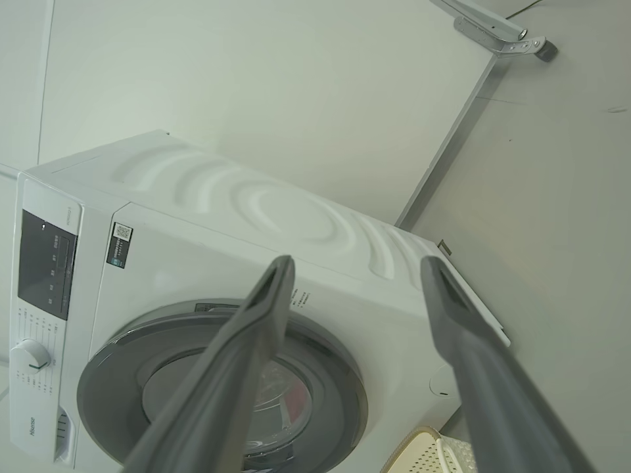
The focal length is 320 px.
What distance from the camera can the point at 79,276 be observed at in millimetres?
458

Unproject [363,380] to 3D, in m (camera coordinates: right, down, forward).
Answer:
(0.087, 0.260, 0.560)

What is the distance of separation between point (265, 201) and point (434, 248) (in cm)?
51.6

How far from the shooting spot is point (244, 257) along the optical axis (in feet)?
1.514

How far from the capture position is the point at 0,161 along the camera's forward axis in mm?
1011

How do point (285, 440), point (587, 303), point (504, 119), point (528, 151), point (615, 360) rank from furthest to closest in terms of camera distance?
1. point (504, 119)
2. point (528, 151)
3. point (285, 440)
4. point (587, 303)
5. point (615, 360)

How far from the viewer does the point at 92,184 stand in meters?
0.470

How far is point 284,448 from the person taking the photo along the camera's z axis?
60.6 cm

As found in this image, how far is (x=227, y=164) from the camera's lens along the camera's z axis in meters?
0.816

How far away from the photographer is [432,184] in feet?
3.752

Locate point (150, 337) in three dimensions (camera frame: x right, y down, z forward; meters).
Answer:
(-0.231, 0.143, 0.466)

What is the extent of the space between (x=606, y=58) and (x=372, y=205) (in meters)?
0.673

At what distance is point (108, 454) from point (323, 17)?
1.063m

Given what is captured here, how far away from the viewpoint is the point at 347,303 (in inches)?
19.53

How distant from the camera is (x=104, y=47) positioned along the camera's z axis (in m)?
0.878

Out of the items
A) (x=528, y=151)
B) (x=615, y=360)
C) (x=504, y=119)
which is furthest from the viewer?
(x=504, y=119)

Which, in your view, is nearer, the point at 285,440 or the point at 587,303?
the point at 587,303

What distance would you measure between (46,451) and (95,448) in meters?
0.094

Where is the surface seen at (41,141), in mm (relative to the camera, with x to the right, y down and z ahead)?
(-749, -259, 954)

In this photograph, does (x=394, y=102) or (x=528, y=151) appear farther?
(x=394, y=102)

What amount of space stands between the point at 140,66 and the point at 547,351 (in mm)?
1128

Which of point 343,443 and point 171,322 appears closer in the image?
point 171,322

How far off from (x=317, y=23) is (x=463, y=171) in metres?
0.580
